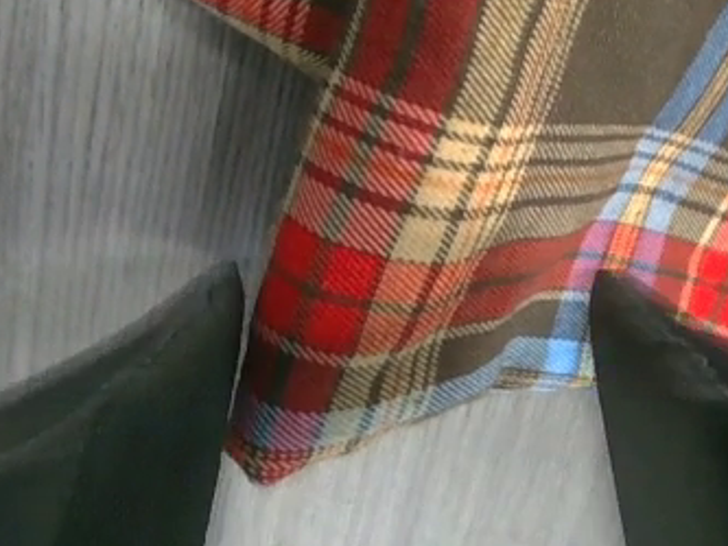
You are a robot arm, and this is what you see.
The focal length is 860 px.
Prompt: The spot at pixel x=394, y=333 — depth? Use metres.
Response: It's 0.138m away.

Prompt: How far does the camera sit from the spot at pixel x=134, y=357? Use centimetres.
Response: I'd estimate 10.4cm.

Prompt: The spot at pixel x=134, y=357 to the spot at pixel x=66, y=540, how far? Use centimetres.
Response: Roughly 3.2cm in a straight line.

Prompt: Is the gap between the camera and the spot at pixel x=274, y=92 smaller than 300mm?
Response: yes

